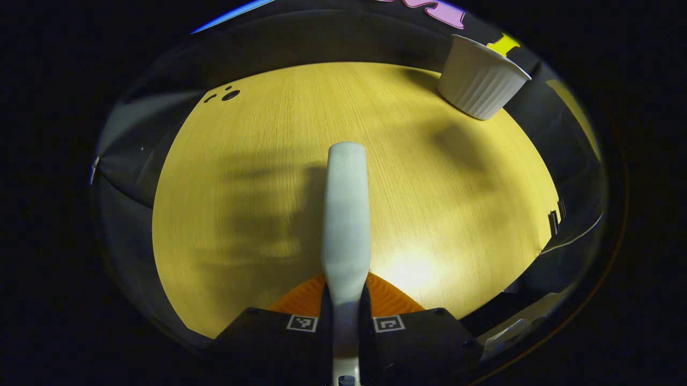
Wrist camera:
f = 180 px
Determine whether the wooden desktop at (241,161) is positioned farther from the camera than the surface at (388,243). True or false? true
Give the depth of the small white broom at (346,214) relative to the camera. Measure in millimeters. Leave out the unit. 109
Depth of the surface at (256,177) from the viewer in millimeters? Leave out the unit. 178
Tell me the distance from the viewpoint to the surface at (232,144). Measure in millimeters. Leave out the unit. 193
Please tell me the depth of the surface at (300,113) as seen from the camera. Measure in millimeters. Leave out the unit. 213
